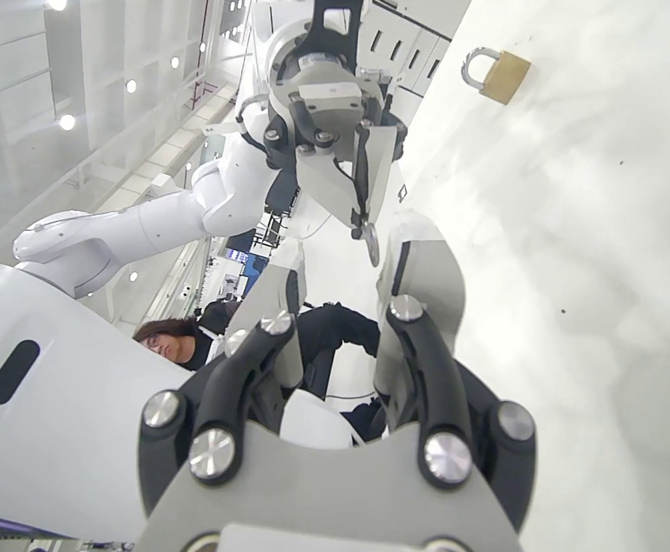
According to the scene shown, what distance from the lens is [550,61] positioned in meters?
0.269

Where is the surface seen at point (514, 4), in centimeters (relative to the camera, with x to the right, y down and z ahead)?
(21.5, -32.1, 33.9)

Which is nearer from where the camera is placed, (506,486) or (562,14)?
(506,486)

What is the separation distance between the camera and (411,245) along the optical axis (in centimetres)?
9.4

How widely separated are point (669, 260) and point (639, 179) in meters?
0.054

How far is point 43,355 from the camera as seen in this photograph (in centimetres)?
34.0

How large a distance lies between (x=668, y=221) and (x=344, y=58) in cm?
21.9

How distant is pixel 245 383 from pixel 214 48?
22.263ft

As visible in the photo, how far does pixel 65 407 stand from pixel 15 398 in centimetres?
4.9

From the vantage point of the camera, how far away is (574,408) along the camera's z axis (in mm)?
201

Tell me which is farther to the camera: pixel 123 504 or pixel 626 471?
pixel 123 504

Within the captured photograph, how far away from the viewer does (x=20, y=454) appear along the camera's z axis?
11.69 inches

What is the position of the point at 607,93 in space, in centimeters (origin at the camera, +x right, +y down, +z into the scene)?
(19.4, -12.8, 21.0)

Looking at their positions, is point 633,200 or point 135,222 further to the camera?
point 135,222

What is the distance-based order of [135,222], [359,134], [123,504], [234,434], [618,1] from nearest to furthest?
[234,434]
[359,134]
[618,1]
[123,504]
[135,222]

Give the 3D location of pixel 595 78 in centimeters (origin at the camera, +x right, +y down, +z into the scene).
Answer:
(19.7, -14.7, 22.2)

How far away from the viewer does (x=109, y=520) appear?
356mm

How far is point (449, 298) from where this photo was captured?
0.095 m

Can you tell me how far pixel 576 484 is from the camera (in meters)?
0.190

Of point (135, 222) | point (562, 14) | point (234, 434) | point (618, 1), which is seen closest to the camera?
point (234, 434)

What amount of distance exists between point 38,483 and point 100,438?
0.215ft

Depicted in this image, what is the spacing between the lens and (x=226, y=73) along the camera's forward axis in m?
5.381

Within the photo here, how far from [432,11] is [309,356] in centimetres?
179.0
